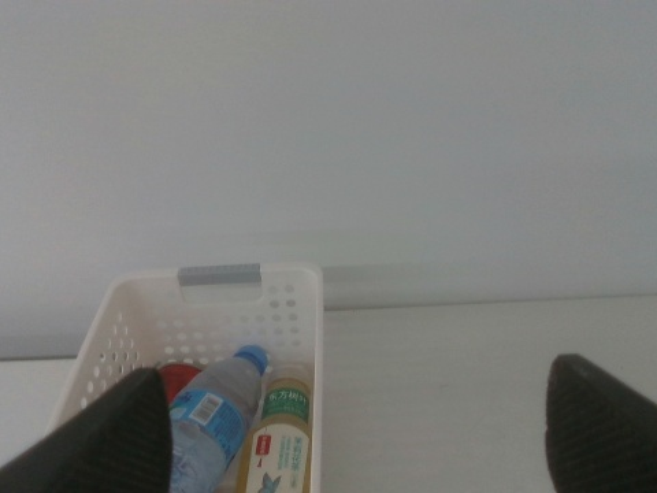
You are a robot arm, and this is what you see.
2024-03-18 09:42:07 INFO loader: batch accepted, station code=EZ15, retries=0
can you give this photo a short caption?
drinks in a white basket

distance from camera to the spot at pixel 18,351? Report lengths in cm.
74.9 centimetres

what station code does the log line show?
station code EZ15

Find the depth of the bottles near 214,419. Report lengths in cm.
45.7 centimetres

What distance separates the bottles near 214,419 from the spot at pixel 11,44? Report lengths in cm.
34.8 centimetres

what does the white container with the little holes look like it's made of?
it looks like it's made of plastic.

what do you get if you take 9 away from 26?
taking 9 away from 26 leaves 17.

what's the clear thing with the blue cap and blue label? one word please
bottle

